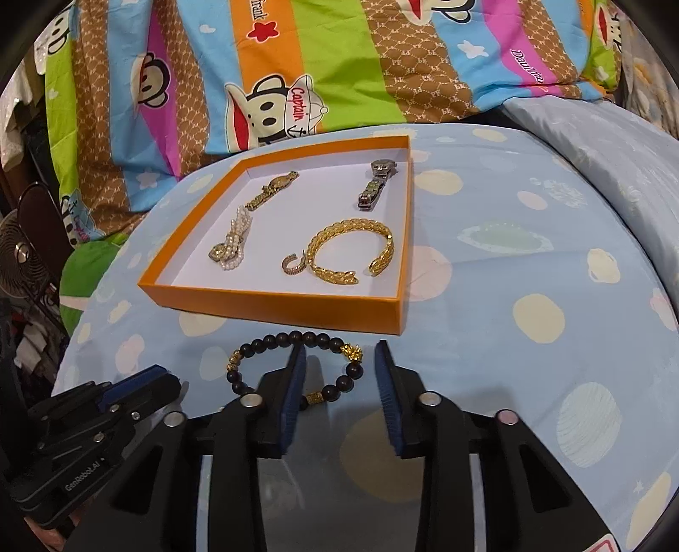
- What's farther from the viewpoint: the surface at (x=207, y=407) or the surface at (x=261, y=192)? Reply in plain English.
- Farther: the surface at (x=261, y=192)
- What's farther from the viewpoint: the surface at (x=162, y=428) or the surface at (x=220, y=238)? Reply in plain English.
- Farther: the surface at (x=220, y=238)
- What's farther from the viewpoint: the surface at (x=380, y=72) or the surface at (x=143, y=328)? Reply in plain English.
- Farther: the surface at (x=380, y=72)
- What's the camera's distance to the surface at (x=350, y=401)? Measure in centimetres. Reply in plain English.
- Approximately 11.8 centimeters.
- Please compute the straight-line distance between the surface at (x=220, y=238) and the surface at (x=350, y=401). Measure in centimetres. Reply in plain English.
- About 19.7 centimeters.
